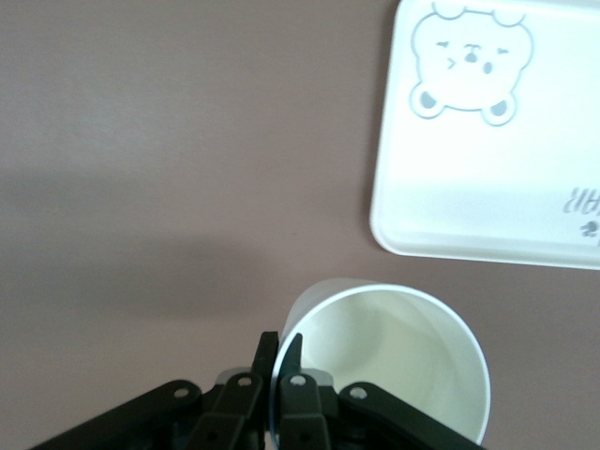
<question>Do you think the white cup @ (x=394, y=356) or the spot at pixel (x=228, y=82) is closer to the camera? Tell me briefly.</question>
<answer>Pretty sure it's the white cup @ (x=394, y=356).</answer>
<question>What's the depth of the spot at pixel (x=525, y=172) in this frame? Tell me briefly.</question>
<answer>The spot at pixel (x=525, y=172) sits about 31.8 cm away.</answer>
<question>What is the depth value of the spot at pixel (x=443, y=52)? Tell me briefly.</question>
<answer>It's roughly 29.4 cm from the lens.</answer>
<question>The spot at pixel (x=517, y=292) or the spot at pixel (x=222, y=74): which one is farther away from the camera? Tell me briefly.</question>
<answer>The spot at pixel (x=517, y=292) sits farther back.</answer>
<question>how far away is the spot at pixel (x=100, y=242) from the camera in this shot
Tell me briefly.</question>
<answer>Its depth is about 31.1 cm.</answer>
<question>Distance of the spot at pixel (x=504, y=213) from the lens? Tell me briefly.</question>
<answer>That's 32.3 cm.</answer>
